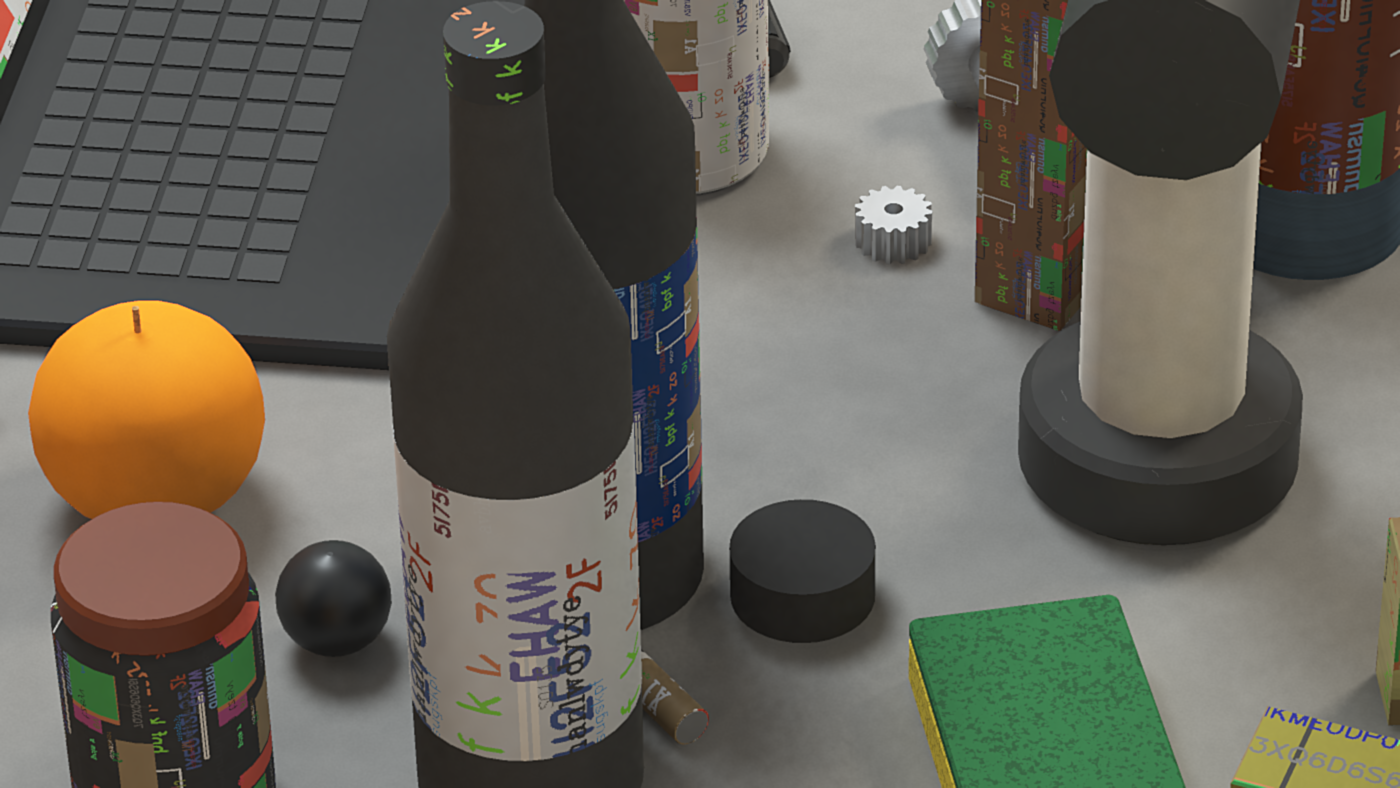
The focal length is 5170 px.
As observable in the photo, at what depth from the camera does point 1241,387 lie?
1.815 metres

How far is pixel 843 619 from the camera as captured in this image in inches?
69.84

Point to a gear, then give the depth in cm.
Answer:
[893,224], 193.6 cm

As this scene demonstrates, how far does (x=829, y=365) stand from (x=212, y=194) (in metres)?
0.251

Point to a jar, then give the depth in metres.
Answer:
(160,653), 1.636 metres

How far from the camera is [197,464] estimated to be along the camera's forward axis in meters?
1.786

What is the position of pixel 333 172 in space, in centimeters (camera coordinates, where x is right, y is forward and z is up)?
(-14.0, 197.3, 8.5)

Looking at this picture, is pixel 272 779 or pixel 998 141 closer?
pixel 272 779

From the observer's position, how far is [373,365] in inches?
74.56

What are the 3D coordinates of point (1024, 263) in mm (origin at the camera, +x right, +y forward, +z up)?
(119, 1897, 48)

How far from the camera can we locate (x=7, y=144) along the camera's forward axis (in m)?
1.990

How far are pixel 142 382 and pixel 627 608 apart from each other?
8.59 inches

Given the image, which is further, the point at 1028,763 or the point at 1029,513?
the point at 1029,513

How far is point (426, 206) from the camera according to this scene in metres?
1.955

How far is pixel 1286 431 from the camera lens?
5.937 ft

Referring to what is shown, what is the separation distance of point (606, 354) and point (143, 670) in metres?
0.184

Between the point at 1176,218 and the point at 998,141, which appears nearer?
the point at 1176,218

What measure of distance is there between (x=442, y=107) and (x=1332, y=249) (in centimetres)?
35.0

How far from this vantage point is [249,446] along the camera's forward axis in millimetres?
1804
